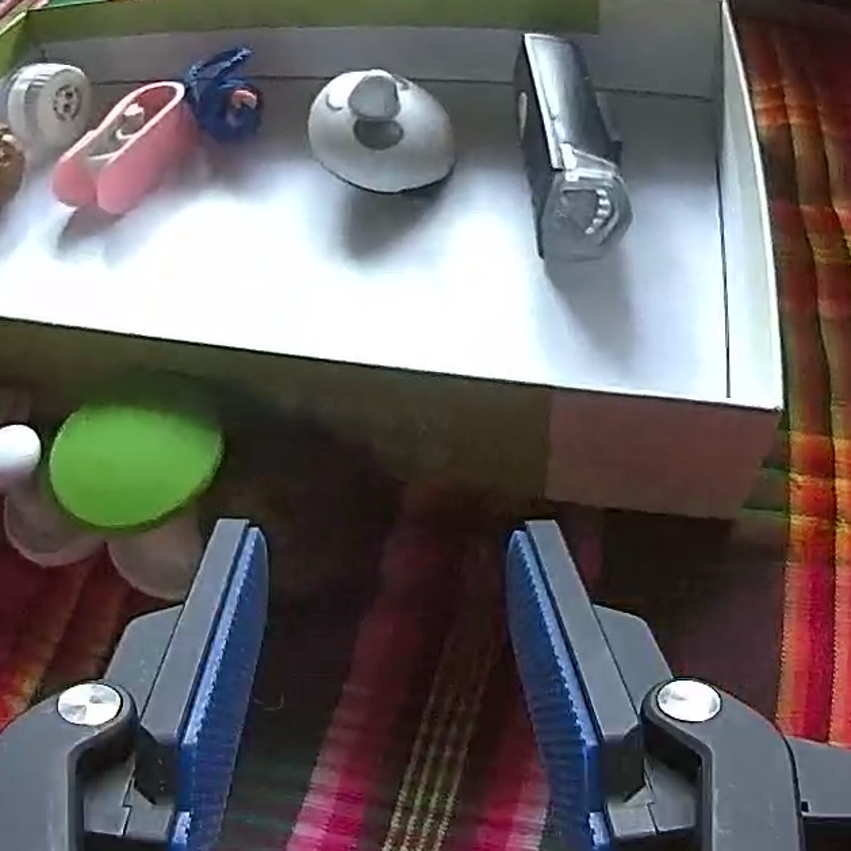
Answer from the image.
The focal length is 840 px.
If this photo were rotated 180 degrees, would the pink clip at (148, 133) end up right of centre?
a: no
b: yes
Answer:
b
Should a rope on the white round knob at (12, 451) be pulled rightwards to centre it in the frame?
a: yes
b: no
Answer:
a
Suppose scene points in front of the lens get negative z values. Which object's z is the minimum of the two, the white round knob at (12, 451) or the pink clip at (148, 133)?
a: the pink clip
b: the white round knob
Answer:
a
